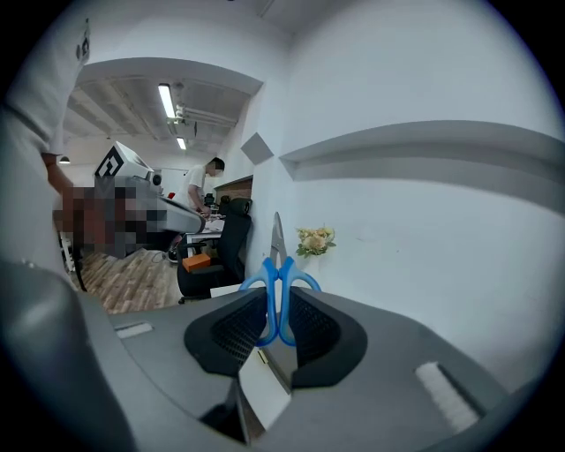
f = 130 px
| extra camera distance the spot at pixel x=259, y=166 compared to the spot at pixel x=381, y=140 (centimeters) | 68.8 |
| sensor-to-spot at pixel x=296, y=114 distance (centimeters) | 73.6 |
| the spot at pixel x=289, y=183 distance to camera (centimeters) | 99.1 |
